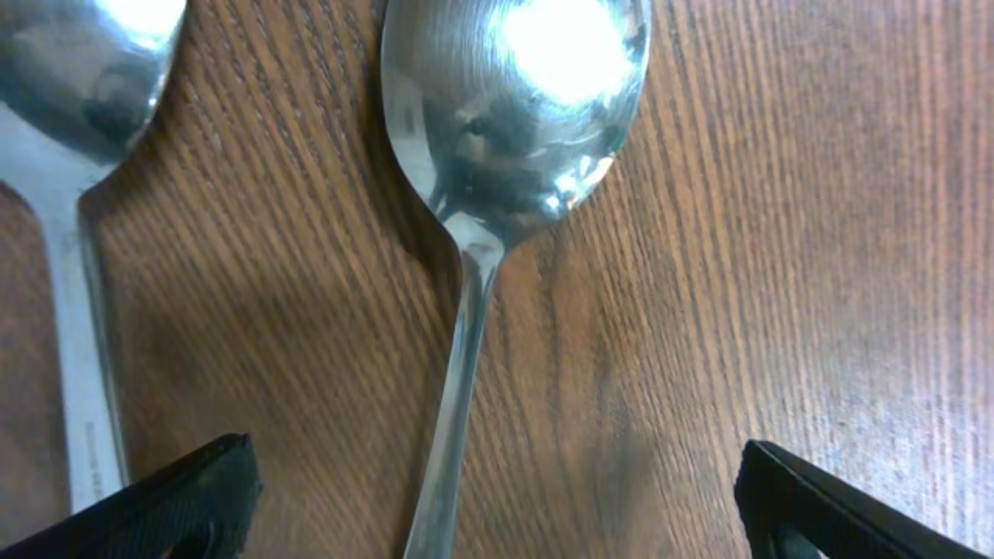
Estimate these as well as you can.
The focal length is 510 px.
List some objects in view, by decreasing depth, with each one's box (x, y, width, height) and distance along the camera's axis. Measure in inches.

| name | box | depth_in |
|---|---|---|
| silver metal spoon | [381, 0, 270, 559] | 3.4 |
| silver metal spoon | [0, 0, 185, 512] | 3.2 |

